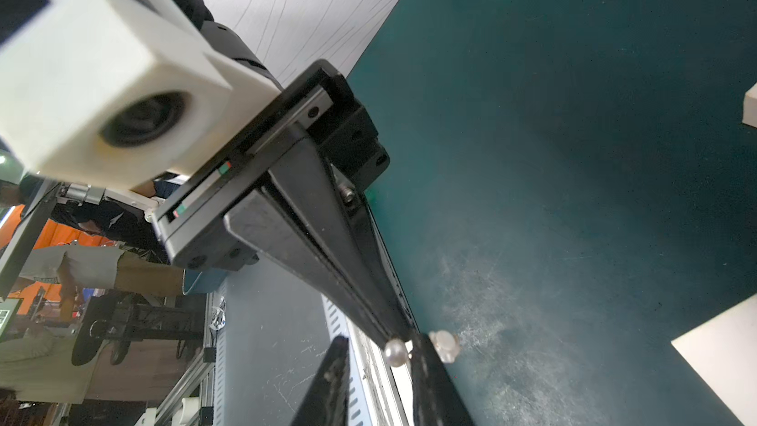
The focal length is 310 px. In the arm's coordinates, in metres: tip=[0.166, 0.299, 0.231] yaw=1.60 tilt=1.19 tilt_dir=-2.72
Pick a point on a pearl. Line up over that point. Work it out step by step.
Pearl: pixel (395, 351)
Where the gripper would land: (393, 358)
Gap right in the image ≈ 0.001 m
Gap up in the image ≈ 0.002 m
Image right, in the arm's axes = (cos(yaw), sin(yaw)) = (cos(1.60), sin(1.60)) = (-0.029, 1.000)
Image up, in the arm's axes = (-sin(yaw), cos(yaw)) = (-1.000, -0.029)
Move = gap right × image right + gap up × image up = 0.001 × (-0.029, 1.000) + 0.002 × (-1.000, -0.029) = (-0.002, 0.001) m
Goal = tip + move = (0.166, 0.299) + (-0.002, 0.001) = (0.164, 0.300) m
Length of the move = √((-0.002)² + 0.001²) = 0.002 m
Already lined up (within 0.02 m)? 0.002 < 0.02, so yes
